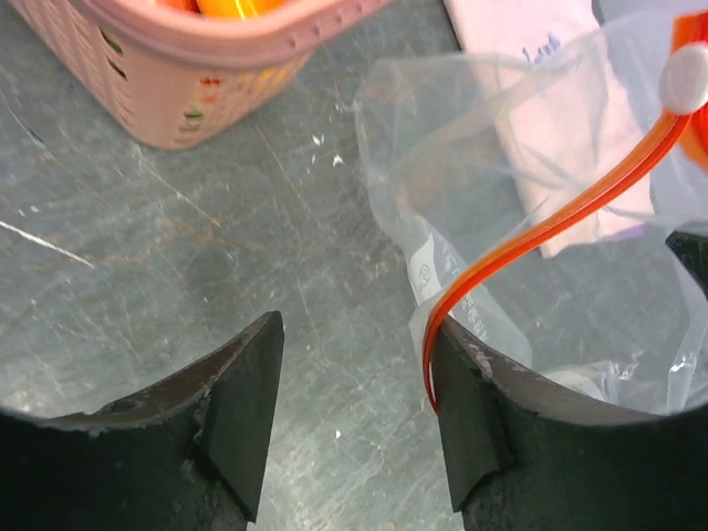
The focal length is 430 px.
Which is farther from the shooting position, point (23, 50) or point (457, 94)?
point (457, 94)

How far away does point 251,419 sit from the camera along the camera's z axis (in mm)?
106

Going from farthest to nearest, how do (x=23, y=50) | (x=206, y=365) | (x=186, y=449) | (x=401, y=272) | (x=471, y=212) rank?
(x=471, y=212) → (x=401, y=272) → (x=23, y=50) → (x=206, y=365) → (x=186, y=449)

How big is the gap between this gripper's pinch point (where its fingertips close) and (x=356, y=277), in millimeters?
226

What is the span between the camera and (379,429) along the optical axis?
36.1 cm

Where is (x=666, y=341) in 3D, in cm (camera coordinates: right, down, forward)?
(41.0, 10.3, 57.3)

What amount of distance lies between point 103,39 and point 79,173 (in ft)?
0.416

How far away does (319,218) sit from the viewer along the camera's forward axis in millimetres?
368

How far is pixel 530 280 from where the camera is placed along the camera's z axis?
1.548 ft

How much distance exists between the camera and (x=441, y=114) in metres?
0.452

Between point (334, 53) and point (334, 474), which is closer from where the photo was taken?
point (334, 474)

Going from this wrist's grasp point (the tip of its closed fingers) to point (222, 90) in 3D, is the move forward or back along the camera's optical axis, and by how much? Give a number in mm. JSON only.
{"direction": "forward", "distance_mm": 90}

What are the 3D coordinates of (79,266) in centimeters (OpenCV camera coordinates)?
(-18.6, 0.1, 28.2)

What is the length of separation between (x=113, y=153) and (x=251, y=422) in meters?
0.273

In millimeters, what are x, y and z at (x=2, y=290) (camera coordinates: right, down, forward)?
(-220, 16, 262)

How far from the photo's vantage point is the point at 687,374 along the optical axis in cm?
58.2

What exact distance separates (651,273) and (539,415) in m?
0.636

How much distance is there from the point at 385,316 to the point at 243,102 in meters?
0.207

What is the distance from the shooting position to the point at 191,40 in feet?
0.541

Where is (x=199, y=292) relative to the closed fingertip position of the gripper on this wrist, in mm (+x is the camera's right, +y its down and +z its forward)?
(-115, 1, 165)

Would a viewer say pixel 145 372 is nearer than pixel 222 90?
No

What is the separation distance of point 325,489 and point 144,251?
22.4 cm

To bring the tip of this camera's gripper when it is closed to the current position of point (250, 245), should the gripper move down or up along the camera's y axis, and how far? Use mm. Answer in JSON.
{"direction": "up", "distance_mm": 35}

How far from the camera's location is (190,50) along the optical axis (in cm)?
16.7

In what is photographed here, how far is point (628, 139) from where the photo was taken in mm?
584

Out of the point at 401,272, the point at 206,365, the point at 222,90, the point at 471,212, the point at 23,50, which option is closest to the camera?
the point at 206,365

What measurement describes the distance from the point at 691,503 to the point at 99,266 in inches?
12.76
